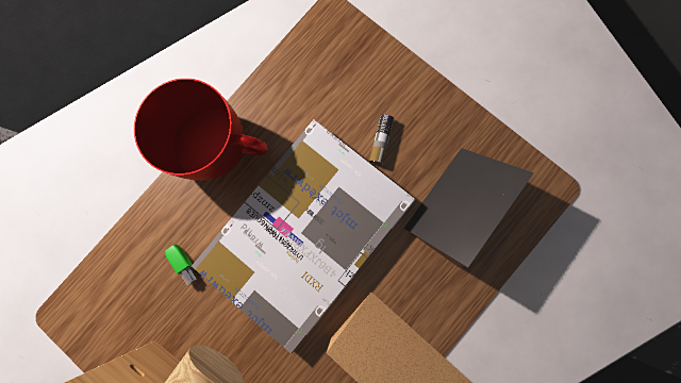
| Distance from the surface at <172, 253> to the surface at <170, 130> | 13 cm |
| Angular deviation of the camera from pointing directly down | 8° |
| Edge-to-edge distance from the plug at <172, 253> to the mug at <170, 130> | 7 cm |
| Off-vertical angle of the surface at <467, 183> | 47° |
